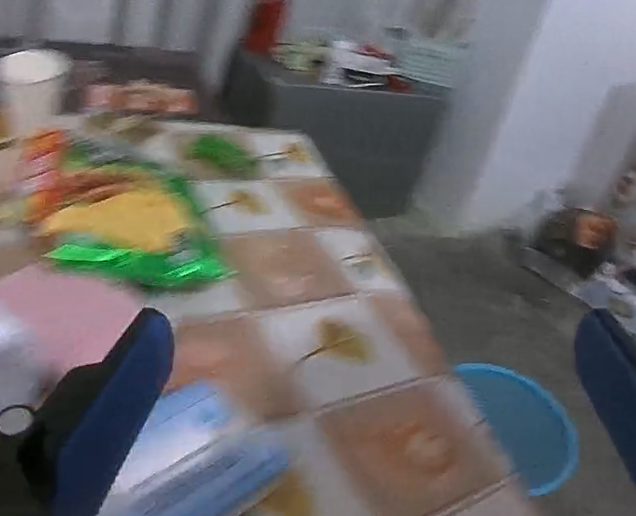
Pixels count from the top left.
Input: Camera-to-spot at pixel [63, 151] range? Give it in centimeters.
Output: about 36.1 centimetres
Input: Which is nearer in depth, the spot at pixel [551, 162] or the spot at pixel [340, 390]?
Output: the spot at pixel [340, 390]
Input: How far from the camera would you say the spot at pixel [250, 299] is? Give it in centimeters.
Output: about 39.9 centimetres
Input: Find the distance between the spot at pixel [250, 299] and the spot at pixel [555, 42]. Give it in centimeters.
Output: about 129.6 centimetres
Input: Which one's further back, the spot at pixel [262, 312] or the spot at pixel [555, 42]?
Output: the spot at pixel [555, 42]
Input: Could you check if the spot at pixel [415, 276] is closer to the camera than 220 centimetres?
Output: yes
